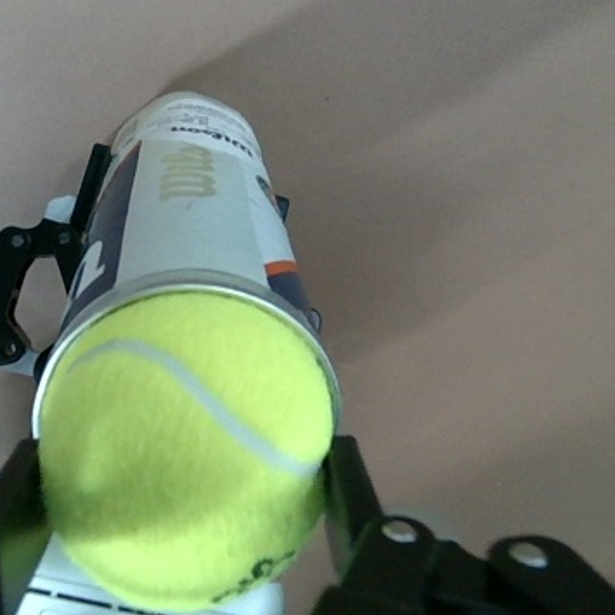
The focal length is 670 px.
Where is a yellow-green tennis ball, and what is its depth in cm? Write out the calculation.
Location: (186, 428)
Edges: (40, 450), (328, 450)
Apparent span = 328 - 40 = 288 px
Physical span ≈ 5.9 cm
Depth = focal length * physical span / apparent span = 670 * 5.9 / 288 = 13.7 cm
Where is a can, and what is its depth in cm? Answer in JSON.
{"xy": [186, 212], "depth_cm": 18.4}
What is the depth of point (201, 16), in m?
0.33
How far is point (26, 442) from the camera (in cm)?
15.2
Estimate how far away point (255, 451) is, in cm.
12.8
